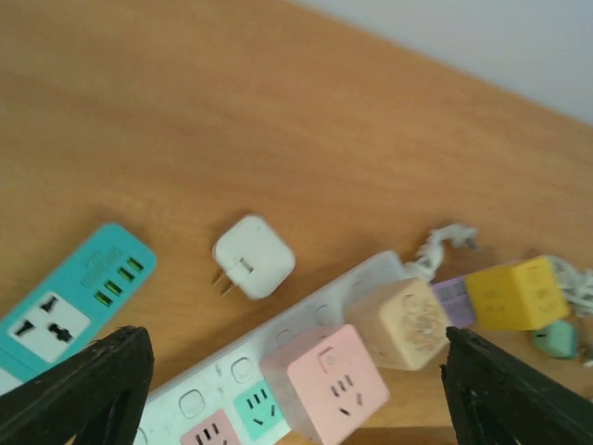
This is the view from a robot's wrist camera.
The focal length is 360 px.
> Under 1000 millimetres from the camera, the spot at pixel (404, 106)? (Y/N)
Y.
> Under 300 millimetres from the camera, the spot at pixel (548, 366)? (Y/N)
N.
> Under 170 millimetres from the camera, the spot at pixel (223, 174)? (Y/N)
N.
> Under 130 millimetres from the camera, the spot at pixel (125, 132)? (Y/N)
N.
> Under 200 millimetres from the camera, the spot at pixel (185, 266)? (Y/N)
N.
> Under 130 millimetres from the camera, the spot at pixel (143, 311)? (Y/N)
N.
